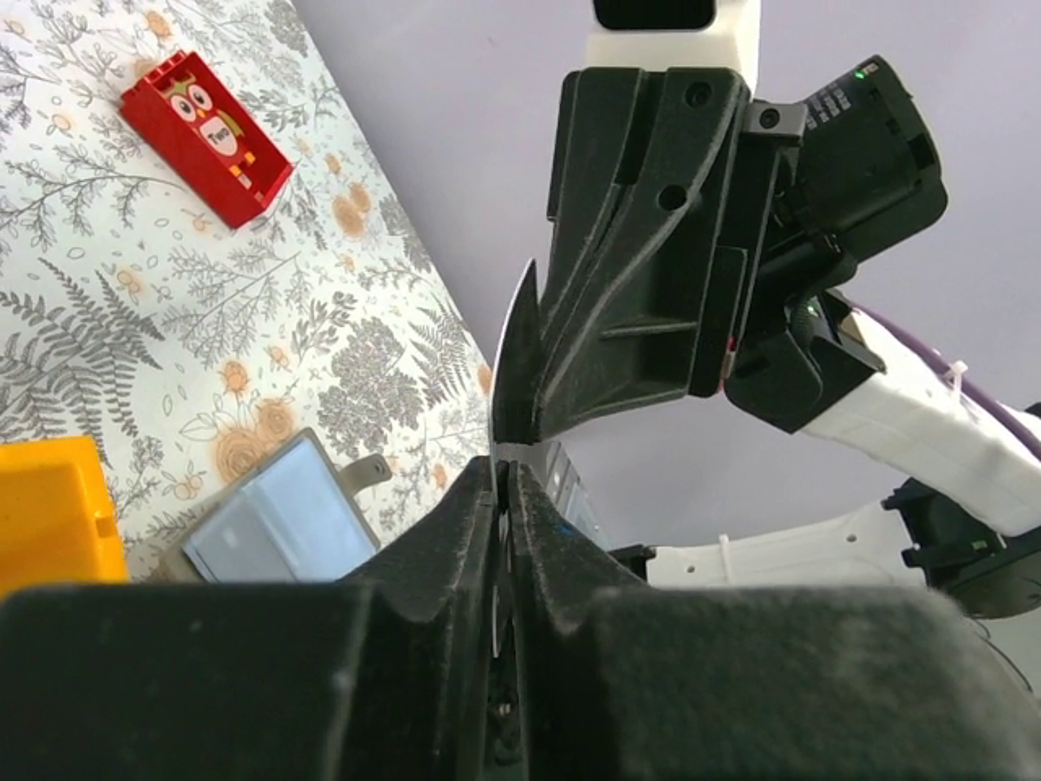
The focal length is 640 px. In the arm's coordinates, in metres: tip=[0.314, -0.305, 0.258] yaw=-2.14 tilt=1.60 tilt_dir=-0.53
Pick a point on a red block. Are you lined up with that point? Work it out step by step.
Red block: pixel (179, 106)
Where the gripper would land if it went straight down: left of the picture
Offset right in the picture ≈ -0.067 m, ignoring height (the point only appears right of the landing spot because of the viewpoint)
Offset up in the picture ≈ 0.327 m
Picture right, in the arm's axes = (cos(yaw), sin(yaw)) = (cos(-2.14), sin(-2.14)) = (-0.539, -0.842)
Picture up, in the arm's axes = (-sin(yaw), cos(yaw)) = (0.842, -0.539)
Move = offset right × picture right + offset up × picture up = -0.067 × (-0.539, -0.842) + 0.327 × (0.842, -0.539) = (0.311, -0.120) m
Goal = tip + move = (0.314, -0.305) + (0.311, -0.120) = (0.625, -0.425) m
Length of the move = √(0.311² + (-0.120)²) = 0.333 m
Lined up (within 0.02 m)? 0.333 ≥ 0.02, so no
